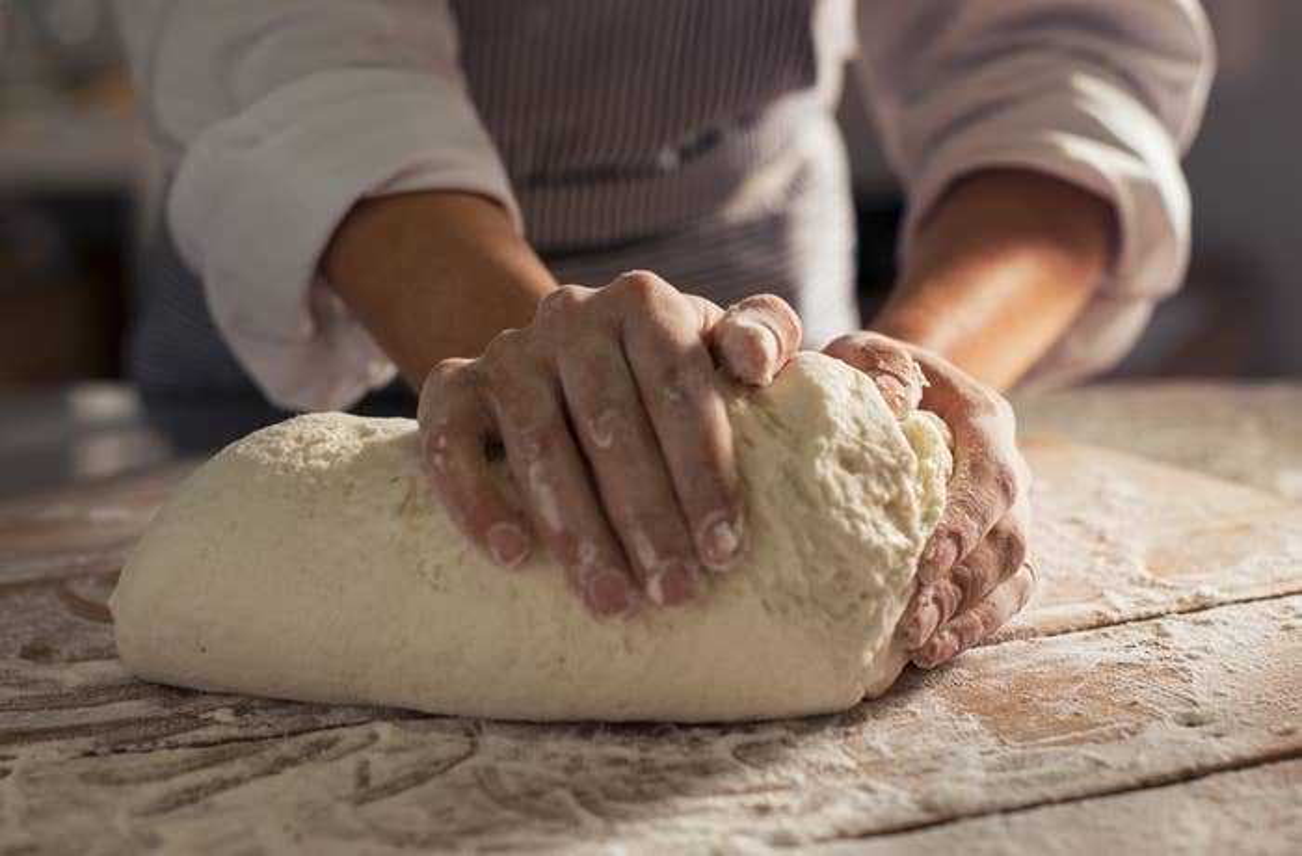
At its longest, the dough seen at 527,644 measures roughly 10in.
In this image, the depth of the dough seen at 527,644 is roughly 26in.
